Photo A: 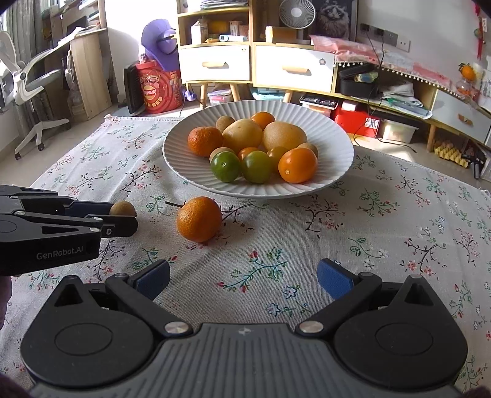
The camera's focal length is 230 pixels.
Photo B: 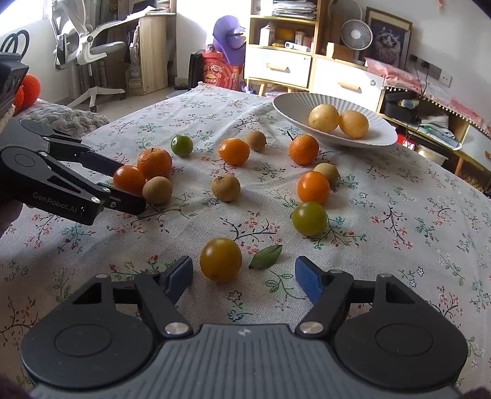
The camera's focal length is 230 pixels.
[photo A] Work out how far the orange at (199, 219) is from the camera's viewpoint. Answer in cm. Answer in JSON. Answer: {"estimate_cm": 16.8}
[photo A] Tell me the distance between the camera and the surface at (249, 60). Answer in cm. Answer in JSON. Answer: {"estimate_cm": 90.5}
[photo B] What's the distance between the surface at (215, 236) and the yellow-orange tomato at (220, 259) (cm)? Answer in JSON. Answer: {"estimate_cm": 4.2}
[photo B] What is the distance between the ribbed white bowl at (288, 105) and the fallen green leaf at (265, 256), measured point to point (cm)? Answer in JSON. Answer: {"estimate_cm": 28.5}
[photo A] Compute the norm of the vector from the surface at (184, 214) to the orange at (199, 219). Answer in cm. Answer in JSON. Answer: {"estimate_cm": 1.3}
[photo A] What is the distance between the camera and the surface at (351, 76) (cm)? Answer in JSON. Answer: {"estimate_cm": 82.2}
